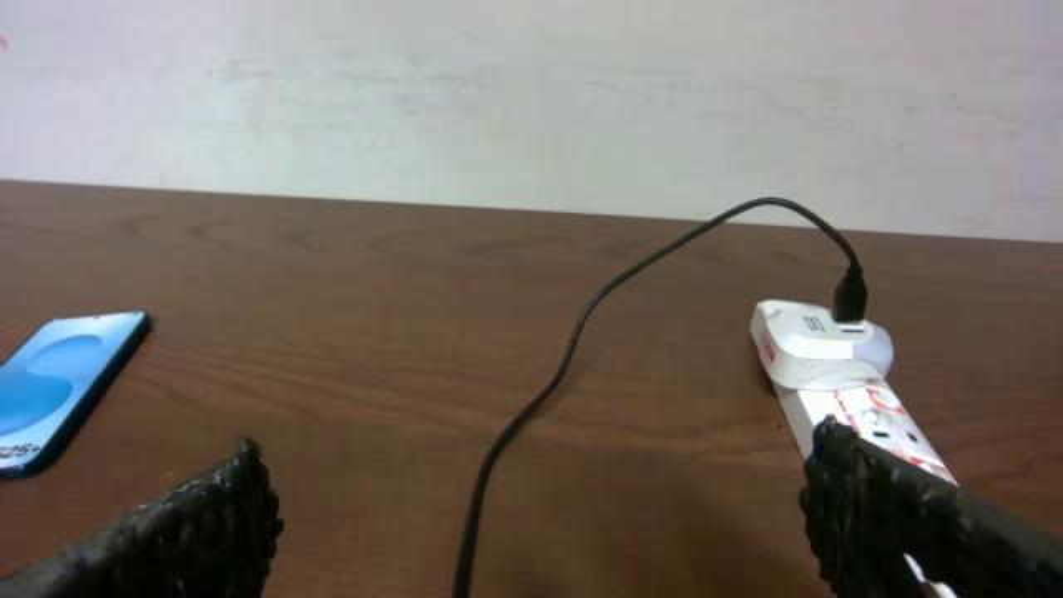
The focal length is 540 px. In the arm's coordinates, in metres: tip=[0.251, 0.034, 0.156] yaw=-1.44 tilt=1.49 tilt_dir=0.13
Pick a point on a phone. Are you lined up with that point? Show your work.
Phone: at (57, 374)
Going straight down, the gripper lands: below the image
Error right in the image ≈ -0.317 m
Error up in the image ≈ 0.221 m
Image right, in the arm's axes = (cos(yaw), sin(yaw)) = (cos(-1.44), sin(-1.44)) = (0.130, -0.991)
Image up, in the arm's axes = (-sin(yaw), cos(yaw)) = (0.991, 0.130)
Move = error right × image right + error up × image up = -0.317 × (0.130, -0.991) + 0.221 × (0.991, 0.130) = (0.178, 0.343) m
Goal = tip + move = (0.251, 0.034) + (0.178, 0.343) = (0.429, 0.377) m
Length of the move = √(0.178² + 0.343²) = 0.386 m
Lined up (within 0.02 m)? 0.386 ≥ 0.02, so no
